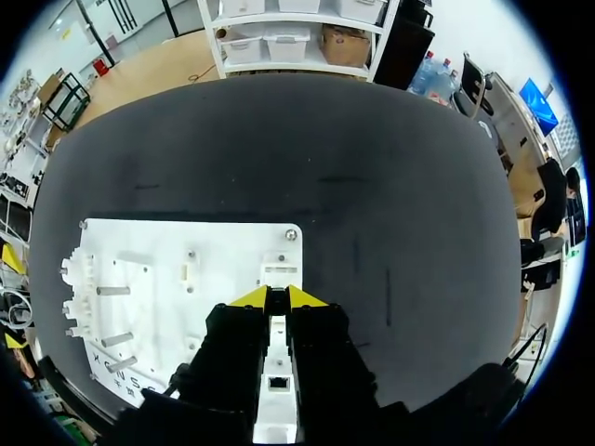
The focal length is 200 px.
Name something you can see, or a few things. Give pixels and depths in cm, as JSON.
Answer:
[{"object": "rearmost socket", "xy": [280, 271], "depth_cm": 13.3}]

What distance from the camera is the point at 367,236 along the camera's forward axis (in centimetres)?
16.5

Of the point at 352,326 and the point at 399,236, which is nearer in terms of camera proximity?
the point at 352,326

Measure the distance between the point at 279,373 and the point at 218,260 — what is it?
10.8 cm

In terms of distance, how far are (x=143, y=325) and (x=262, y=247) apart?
14.6 cm

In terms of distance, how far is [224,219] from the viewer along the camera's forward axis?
6.70 inches

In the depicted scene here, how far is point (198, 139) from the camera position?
196 mm

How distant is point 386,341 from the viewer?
0.137 metres

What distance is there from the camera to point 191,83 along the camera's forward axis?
112.8 centimetres

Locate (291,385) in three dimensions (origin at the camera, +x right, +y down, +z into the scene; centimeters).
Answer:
(0.4, 13.0, 11.1)

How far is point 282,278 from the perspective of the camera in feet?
0.429

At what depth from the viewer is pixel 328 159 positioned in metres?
0.187

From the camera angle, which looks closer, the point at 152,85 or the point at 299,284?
the point at 299,284

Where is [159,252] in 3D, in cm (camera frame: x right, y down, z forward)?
(-12.0, 3.3, 15.6)

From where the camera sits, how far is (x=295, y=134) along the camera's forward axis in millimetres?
196

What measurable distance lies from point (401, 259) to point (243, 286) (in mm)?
143

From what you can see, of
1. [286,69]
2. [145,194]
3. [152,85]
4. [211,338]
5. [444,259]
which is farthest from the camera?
[152,85]

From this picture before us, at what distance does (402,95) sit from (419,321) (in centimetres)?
31.1
